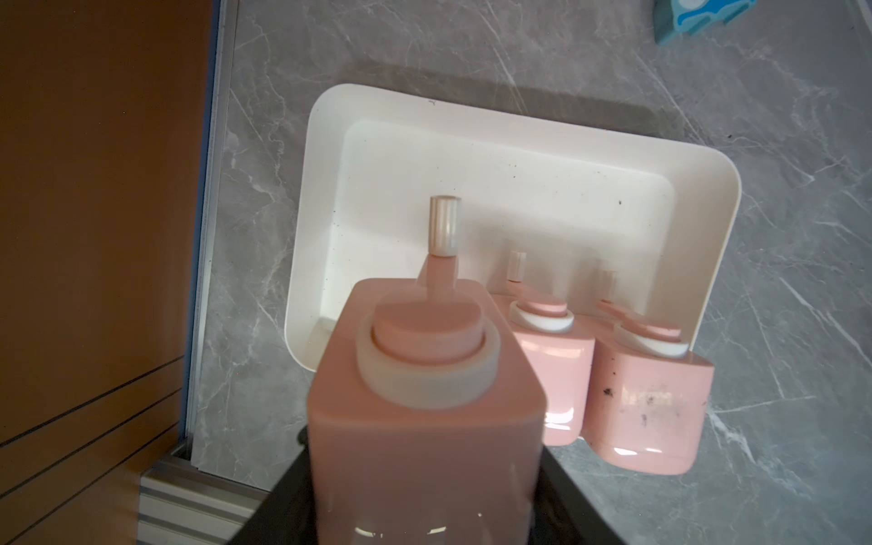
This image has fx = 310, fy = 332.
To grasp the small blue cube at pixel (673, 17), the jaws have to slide right.
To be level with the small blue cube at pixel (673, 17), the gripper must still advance 0.176 metres.
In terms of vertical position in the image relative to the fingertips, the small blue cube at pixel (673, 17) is further up.
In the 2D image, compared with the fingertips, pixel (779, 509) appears lower.
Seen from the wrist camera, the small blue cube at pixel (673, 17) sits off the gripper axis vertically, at 0.133 metres up.
